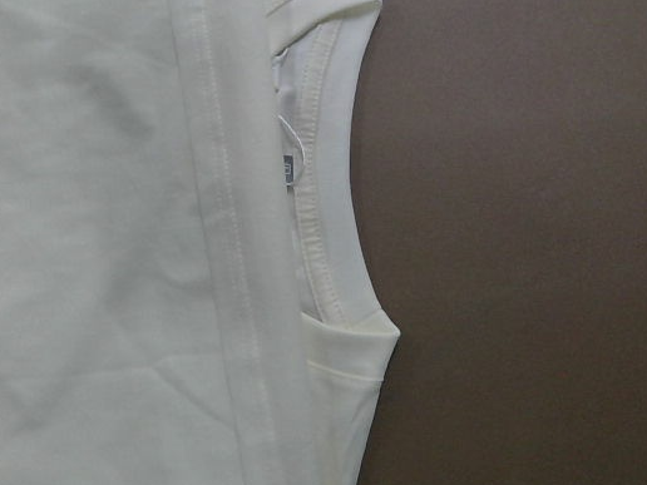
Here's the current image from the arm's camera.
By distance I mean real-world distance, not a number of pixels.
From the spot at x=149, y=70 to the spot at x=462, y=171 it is 167 millimeters.
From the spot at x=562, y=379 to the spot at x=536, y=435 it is 28 millimeters.
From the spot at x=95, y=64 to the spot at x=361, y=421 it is 225 millimeters.
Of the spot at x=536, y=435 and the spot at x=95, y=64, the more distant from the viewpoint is the spot at x=95, y=64.
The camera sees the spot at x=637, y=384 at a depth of 257 millimeters.
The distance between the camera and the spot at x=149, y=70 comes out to 297 millimeters.
